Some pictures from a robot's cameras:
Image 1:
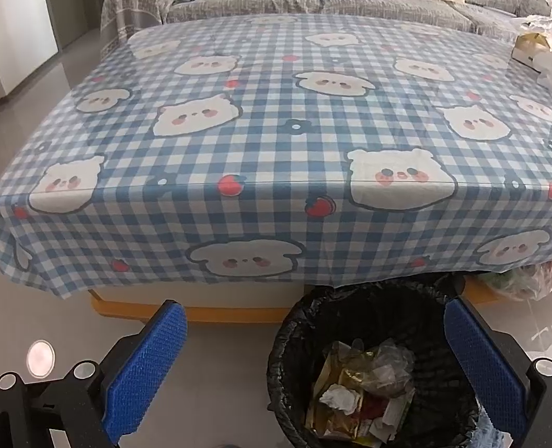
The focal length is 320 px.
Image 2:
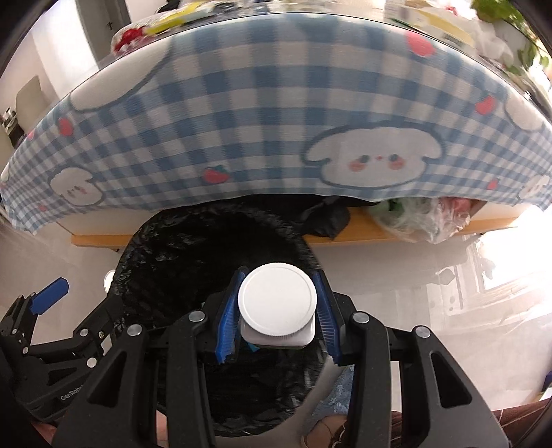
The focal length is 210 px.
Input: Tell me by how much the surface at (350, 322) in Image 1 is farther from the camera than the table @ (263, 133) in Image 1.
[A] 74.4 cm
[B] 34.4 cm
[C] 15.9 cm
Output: C
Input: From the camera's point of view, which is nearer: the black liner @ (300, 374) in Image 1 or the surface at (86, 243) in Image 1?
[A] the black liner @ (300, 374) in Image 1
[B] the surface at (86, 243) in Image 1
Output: B
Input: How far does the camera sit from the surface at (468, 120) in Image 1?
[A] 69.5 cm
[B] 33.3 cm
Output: B
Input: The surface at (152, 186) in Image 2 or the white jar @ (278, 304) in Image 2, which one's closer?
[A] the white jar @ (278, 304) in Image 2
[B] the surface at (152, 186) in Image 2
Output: A
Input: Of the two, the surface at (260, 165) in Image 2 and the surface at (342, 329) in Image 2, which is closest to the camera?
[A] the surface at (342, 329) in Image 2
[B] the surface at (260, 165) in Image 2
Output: A
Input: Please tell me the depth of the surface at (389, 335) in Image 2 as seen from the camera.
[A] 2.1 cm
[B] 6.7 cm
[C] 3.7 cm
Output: B
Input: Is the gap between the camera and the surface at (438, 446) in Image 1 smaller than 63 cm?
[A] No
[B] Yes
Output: B
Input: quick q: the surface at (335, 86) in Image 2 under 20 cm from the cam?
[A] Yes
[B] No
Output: A
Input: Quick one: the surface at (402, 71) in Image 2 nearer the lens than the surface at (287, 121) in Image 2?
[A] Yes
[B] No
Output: A
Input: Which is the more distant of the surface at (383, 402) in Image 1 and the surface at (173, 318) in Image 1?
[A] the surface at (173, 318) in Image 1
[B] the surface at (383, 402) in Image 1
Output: B
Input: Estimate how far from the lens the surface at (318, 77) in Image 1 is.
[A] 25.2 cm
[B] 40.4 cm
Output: B
